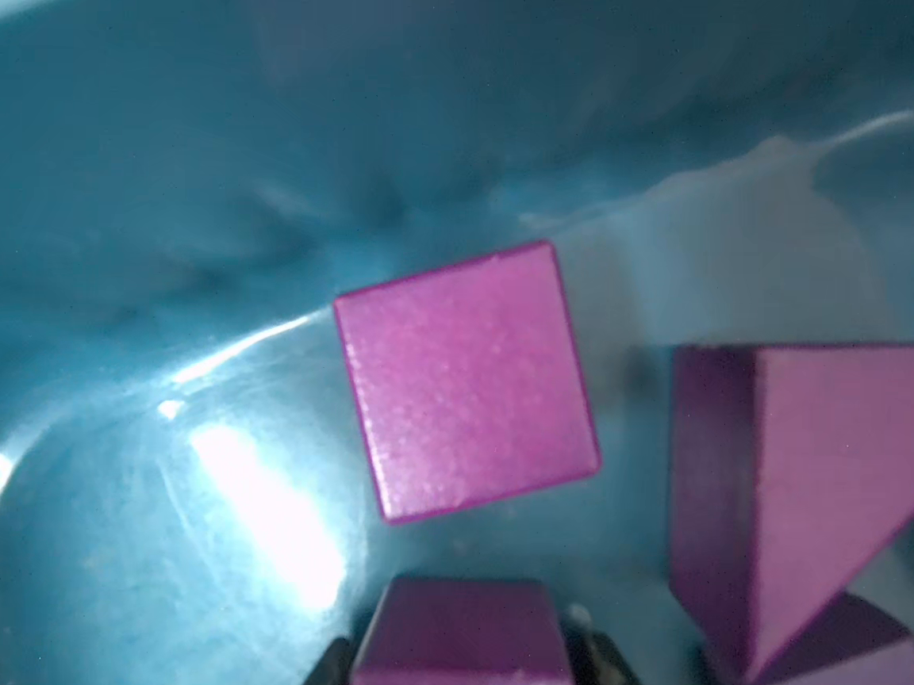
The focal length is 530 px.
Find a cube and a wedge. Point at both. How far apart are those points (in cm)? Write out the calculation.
Cube: at (464, 384), depth ≈ 6.7 cm
Wedge: at (854, 472), depth ≈ 6.5 cm
Offset across the image ≈ 4.9 cm
Depth offset = 6.7 - 6.5 = 0.2 cm
Straight-line distance = √(offset across the image² + depth offset²) = √(4.9² + 0.2²) = 4.9 cm
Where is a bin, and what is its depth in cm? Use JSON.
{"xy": [73, 143], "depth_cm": 5.3}
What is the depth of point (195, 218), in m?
0.07
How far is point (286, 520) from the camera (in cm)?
9.9
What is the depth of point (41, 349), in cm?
9.1
